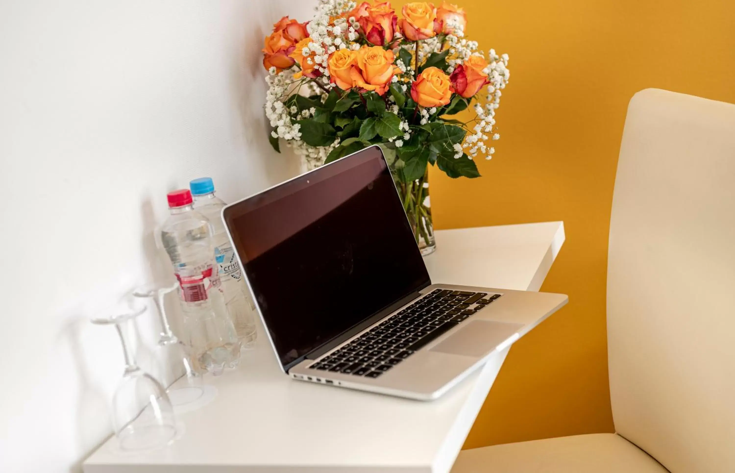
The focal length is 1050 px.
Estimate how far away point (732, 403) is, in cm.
114.5
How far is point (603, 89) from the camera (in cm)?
182.1
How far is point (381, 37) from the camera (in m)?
1.398
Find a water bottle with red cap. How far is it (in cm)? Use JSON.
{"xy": [198, 288], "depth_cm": 119.4}
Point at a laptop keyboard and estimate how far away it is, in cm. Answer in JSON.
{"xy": [404, 333], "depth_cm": 123.9}
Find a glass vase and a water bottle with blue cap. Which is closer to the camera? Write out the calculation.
Glass vase: at (418, 210), depth ≈ 154.9 cm
Water bottle with blue cap: at (226, 261), depth ≈ 129.8 cm
Compare the depths: 129.8 < 154.9
Answer: water bottle with blue cap
